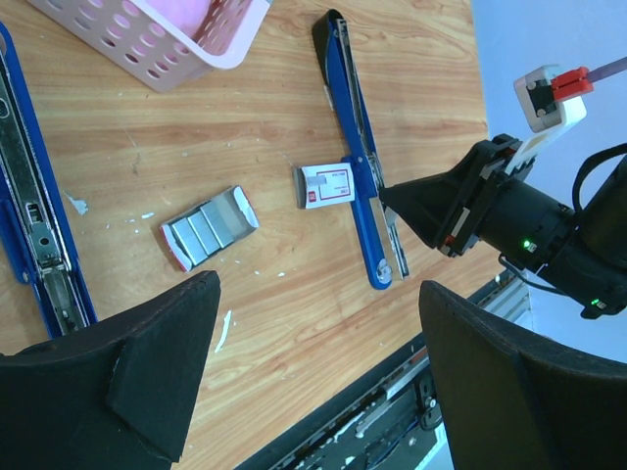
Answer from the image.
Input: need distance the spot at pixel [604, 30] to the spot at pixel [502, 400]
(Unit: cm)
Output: 73.7 centimetres.
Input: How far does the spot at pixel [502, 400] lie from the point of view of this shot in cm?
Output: 8.1 centimetres.
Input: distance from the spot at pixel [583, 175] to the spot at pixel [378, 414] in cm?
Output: 31.9 centimetres.
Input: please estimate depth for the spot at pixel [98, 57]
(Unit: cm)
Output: 24.8 centimetres.
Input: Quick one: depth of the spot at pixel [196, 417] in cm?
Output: 28.6 centimetres.
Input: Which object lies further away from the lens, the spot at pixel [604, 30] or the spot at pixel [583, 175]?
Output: The spot at pixel [604, 30].
